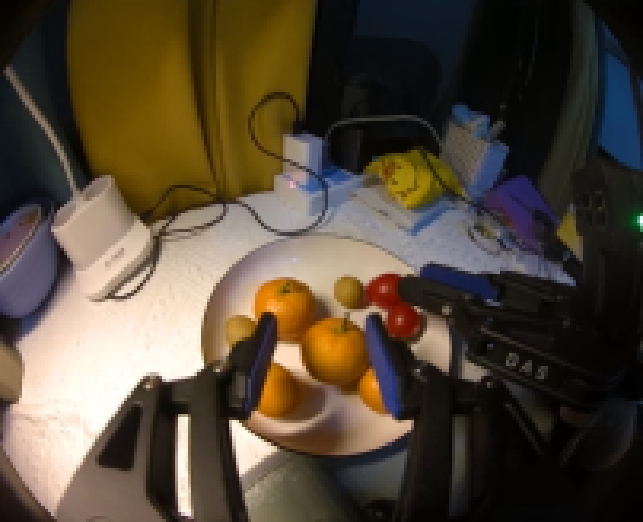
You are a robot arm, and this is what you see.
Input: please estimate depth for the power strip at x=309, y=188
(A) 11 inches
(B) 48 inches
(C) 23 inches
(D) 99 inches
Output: A
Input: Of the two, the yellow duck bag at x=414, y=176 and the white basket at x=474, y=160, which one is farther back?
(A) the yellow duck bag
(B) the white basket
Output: B
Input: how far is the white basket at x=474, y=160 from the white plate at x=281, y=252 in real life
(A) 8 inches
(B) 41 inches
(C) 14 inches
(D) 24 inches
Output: C
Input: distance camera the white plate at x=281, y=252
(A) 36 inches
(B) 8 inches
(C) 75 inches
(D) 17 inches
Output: B
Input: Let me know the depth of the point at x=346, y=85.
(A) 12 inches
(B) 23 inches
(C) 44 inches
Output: A
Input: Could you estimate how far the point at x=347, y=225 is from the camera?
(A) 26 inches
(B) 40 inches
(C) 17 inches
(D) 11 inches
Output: D
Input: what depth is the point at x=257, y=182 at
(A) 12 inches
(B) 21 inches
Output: A
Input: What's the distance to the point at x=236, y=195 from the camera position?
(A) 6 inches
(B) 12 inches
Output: B
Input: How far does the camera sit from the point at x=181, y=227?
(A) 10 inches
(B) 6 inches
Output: A
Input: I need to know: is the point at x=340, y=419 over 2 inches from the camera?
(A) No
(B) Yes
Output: B
